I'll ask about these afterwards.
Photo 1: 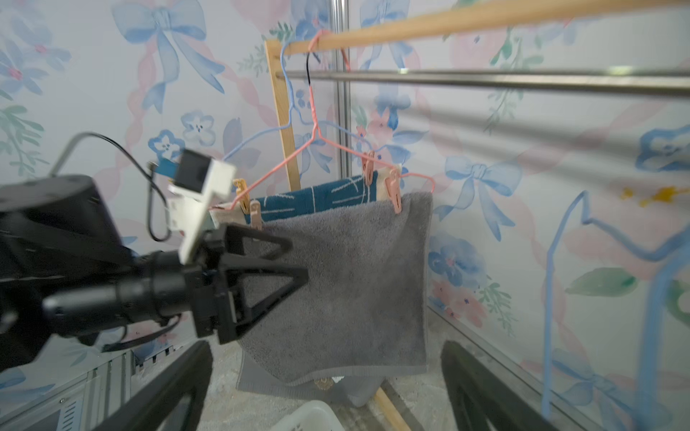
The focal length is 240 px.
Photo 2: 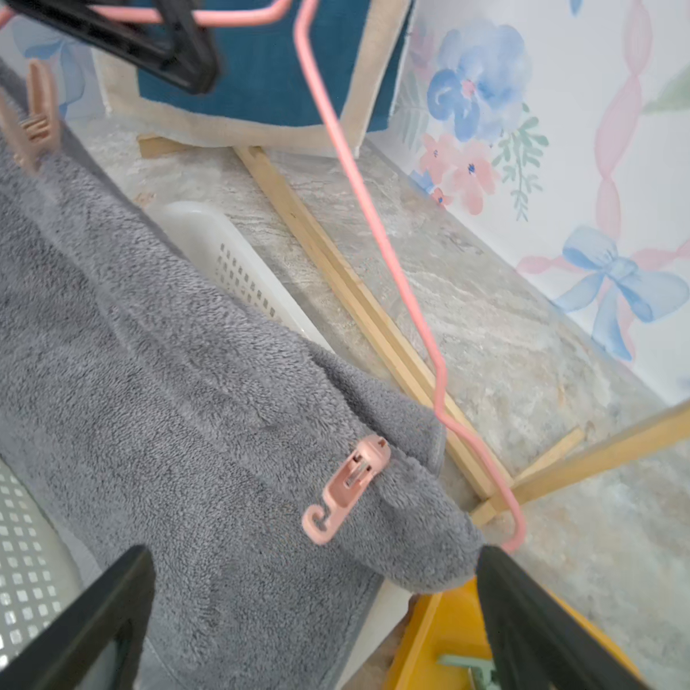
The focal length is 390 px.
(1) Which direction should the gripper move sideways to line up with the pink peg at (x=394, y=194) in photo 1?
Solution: right
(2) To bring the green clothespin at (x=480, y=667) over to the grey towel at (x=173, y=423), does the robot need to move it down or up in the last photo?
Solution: up
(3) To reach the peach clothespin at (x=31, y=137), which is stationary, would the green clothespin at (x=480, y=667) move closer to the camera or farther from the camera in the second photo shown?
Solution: closer
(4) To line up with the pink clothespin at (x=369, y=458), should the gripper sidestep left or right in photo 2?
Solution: right
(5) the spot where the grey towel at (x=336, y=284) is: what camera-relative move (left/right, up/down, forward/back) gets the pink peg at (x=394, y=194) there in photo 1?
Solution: 9.2 centimetres to the left, 14.7 centimetres down, 3.9 centimetres forward
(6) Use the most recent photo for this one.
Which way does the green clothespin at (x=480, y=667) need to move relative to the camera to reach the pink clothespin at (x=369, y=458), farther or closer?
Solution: closer
